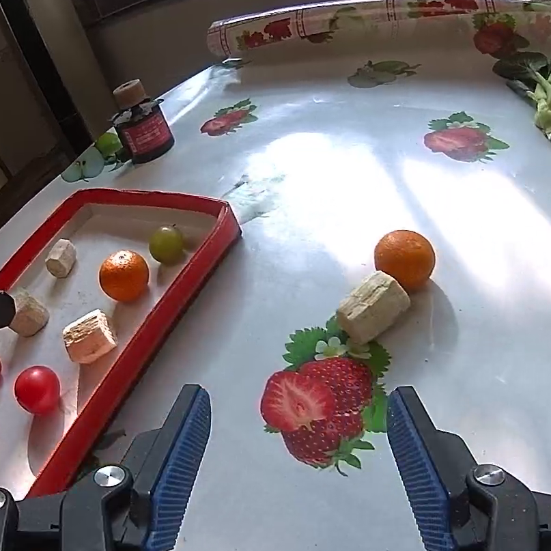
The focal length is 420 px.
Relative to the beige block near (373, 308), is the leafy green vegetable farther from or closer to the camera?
farther
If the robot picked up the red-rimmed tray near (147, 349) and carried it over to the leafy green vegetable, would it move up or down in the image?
up
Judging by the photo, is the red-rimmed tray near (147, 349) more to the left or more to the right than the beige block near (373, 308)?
left
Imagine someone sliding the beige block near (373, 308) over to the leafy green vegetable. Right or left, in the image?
right
